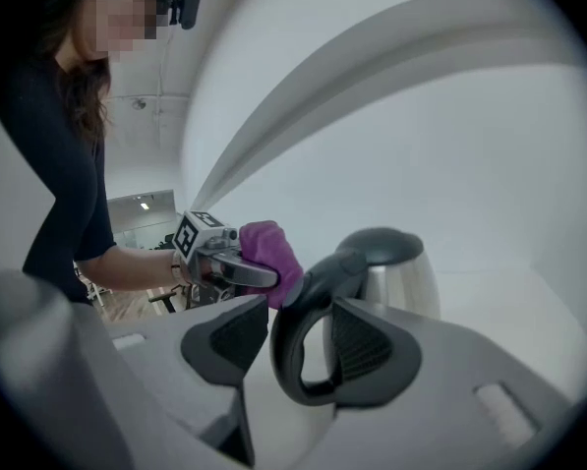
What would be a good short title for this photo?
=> Gripper at a kettle's handle
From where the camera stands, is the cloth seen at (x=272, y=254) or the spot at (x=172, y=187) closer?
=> the cloth seen at (x=272, y=254)
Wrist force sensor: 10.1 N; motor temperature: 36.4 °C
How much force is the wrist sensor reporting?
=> The wrist force sensor is reporting 10.1 N.
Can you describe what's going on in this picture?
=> A person with long dark hair, wearing a dark top, stands at the left with a hand-held device that has a purple, soft-looking item at its end. In front of the camera, two dark gripper pads are at the black handle of a silver kettle-like container. The surroundings are mostly white walls, with a room visible in the background.
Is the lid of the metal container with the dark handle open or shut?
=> The lid looks shut.
